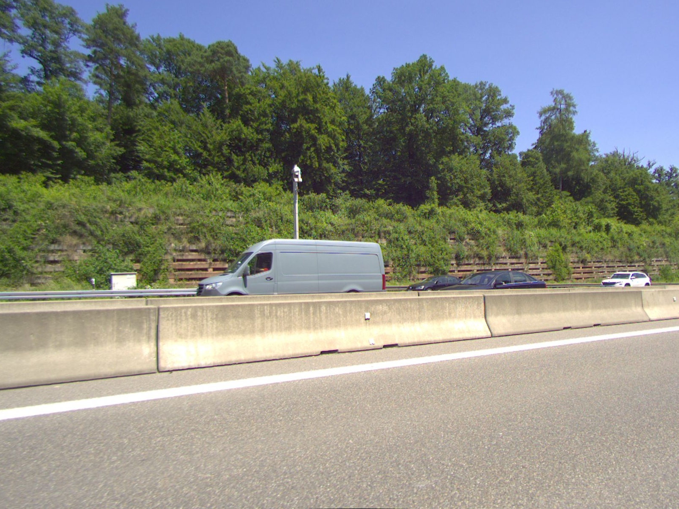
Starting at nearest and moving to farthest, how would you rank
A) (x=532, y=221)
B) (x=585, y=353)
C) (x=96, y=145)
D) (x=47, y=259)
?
(x=585, y=353), (x=47, y=259), (x=96, y=145), (x=532, y=221)

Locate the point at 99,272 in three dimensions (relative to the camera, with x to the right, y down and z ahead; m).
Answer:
(-13.54, 1.00, 24.44)

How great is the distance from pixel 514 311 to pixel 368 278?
7.63 metres

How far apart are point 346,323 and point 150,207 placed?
958 inches

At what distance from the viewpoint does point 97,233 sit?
25510mm

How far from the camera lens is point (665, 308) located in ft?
38.0

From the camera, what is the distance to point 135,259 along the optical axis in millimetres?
26442

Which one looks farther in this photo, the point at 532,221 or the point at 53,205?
the point at 532,221

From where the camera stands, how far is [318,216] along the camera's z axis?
3304cm

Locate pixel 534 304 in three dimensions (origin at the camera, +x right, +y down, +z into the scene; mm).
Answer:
(4345, 1079, 9077)

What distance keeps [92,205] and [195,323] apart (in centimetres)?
2414

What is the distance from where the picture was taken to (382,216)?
36.2 metres

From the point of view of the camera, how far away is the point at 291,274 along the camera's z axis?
47.9ft

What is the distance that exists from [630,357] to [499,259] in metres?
36.6

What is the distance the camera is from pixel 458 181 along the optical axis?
61.2 meters

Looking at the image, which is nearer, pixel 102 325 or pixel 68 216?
pixel 102 325

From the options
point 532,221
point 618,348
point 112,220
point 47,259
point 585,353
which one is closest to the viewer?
point 585,353

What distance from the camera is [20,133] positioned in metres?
38.6

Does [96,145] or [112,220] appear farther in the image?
[96,145]

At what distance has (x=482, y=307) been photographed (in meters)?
8.37

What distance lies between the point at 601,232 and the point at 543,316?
1959 inches

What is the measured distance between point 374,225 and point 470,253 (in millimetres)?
10720

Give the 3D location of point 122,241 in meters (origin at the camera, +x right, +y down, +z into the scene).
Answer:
(-13.08, -0.78, 26.03)
